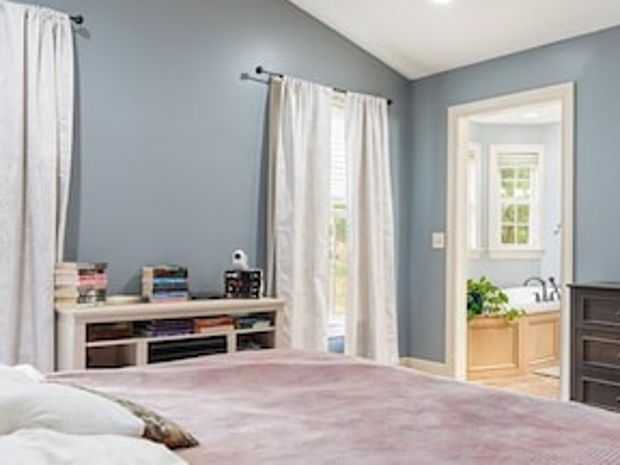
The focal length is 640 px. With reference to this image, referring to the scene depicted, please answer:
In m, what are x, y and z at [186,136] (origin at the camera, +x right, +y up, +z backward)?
(-0.78, 0.61, -4.23)

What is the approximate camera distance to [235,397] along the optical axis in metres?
2.03

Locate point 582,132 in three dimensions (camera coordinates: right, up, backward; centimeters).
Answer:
(188, 69, -427)

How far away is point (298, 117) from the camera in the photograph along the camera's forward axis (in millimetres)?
4621

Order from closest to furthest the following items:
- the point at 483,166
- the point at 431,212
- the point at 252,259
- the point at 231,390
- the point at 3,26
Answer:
the point at 231,390
the point at 3,26
the point at 252,259
the point at 431,212
the point at 483,166

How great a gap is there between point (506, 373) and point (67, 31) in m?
4.22

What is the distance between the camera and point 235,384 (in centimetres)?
221

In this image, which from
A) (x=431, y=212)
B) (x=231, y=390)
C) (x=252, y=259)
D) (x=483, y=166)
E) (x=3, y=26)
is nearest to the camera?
(x=231, y=390)

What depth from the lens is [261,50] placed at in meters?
4.58

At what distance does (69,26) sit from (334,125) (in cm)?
205

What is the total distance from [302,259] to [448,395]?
8.70ft

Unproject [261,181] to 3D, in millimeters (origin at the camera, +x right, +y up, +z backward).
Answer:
(-319, 350, -4538)

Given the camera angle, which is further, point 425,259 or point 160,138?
point 425,259

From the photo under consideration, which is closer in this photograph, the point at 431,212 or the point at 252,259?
the point at 252,259

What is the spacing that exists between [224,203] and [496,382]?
277 centimetres

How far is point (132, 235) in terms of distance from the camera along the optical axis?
13.2 feet

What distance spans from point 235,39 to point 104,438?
3.74 m

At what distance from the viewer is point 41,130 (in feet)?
11.9

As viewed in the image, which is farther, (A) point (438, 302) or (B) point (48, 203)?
(A) point (438, 302)

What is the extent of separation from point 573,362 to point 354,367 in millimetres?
2040

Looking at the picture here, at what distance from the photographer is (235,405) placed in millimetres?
1918

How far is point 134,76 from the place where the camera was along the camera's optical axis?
13.3 feet

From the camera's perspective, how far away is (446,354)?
16.9 ft
